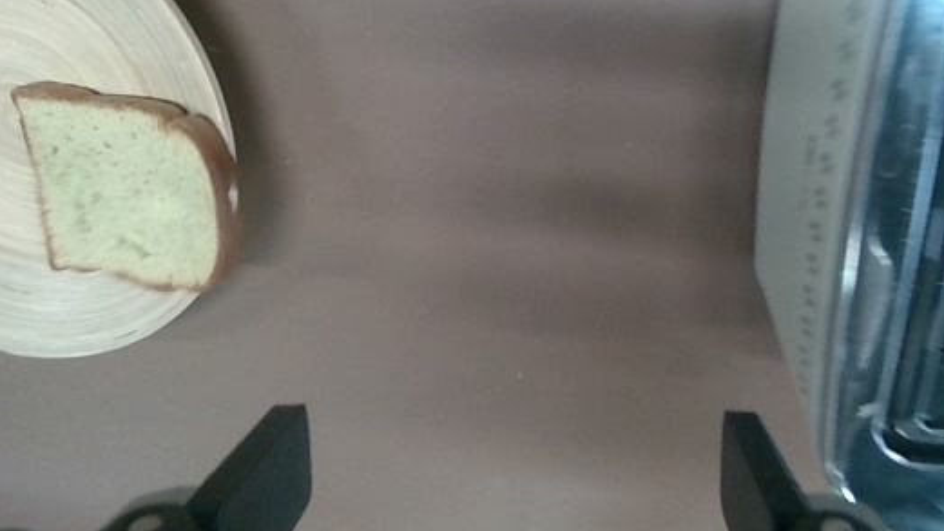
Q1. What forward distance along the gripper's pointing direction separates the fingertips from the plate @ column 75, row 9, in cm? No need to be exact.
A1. 25

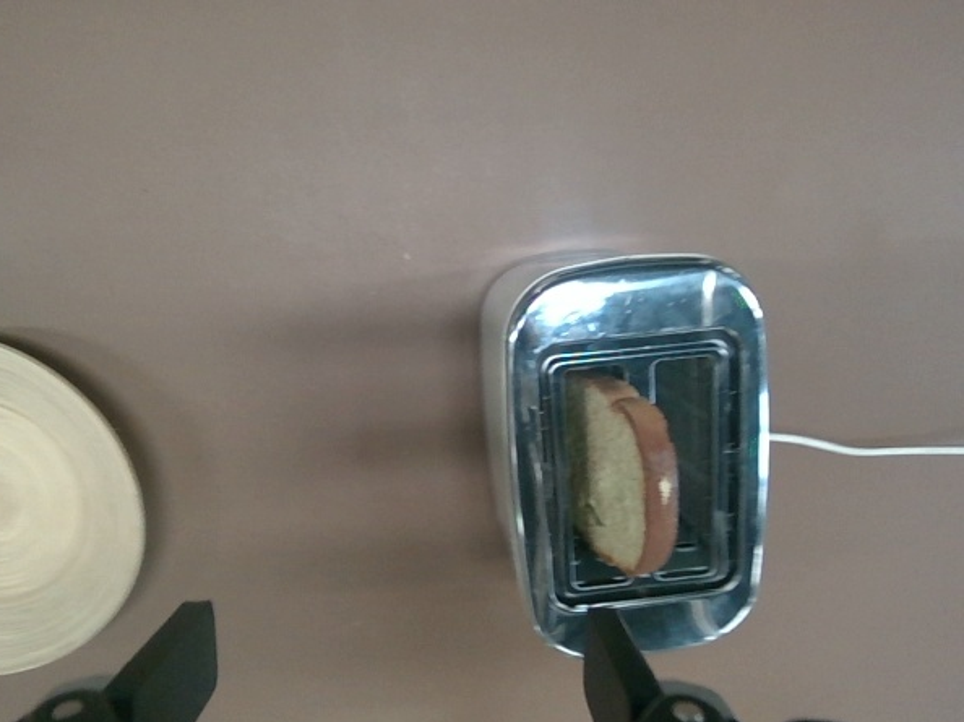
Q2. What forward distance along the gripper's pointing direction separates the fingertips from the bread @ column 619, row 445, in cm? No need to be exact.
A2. 18

